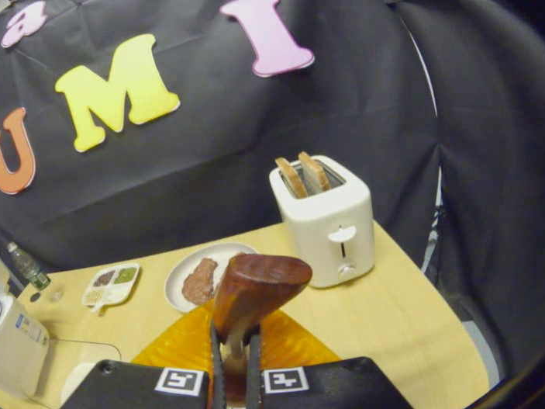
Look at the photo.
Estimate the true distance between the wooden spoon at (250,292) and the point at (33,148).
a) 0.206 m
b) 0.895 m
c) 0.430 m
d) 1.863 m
b) 0.895 m
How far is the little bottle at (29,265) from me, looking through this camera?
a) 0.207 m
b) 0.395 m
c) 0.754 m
b) 0.395 m
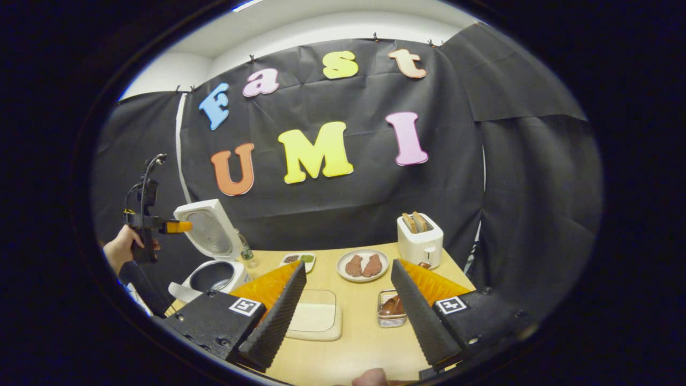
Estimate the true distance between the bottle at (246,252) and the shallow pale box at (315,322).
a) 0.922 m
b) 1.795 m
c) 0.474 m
c) 0.474 m
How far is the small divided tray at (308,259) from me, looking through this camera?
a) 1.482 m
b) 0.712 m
b) 0.712 m
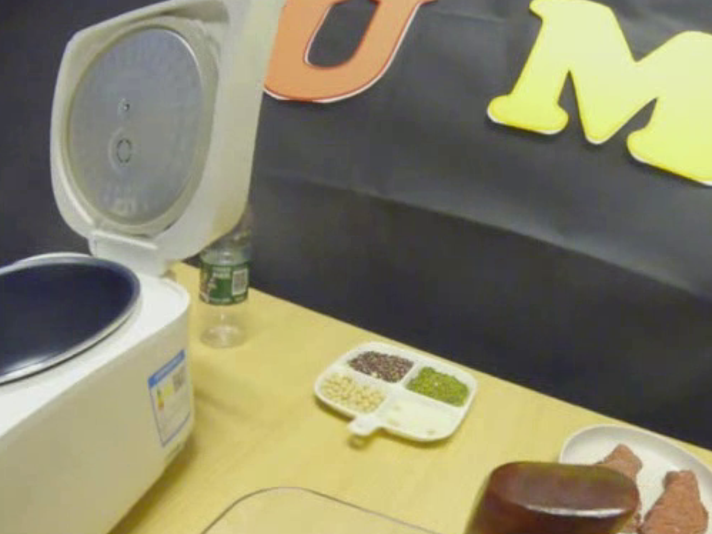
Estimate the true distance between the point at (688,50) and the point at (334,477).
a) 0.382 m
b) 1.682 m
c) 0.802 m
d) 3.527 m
c) 0.802 m
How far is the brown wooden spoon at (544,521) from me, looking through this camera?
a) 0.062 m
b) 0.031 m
a) 0.062 m
